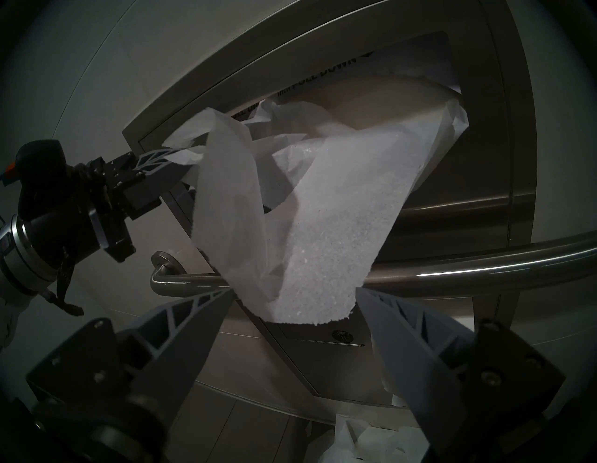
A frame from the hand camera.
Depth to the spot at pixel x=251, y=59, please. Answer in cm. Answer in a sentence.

Seen from the camera, the spot at pixel x=251, y=59 lies at a depth of 18.3 cm.

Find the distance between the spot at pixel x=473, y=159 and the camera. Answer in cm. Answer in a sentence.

The image puts the spot at pixel x=473, y=159 at a depth of 17.3 cm.

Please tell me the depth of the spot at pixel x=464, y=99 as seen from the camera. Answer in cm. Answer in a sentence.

The spot at pixel x=464, y=99 has a depth from the camera of 14.8 cm.

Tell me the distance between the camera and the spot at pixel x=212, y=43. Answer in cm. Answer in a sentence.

In camera coordinates, the spot at pixel x=212, y=43 has a depth of 18.8 cm.

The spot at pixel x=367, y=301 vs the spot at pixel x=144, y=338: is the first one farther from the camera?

Yes

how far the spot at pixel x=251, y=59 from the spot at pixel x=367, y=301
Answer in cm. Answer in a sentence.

The vector from the spot at pixel x=251, y=59 to the spot at pixel x=367, y=301 has a length of 21.2 cm.

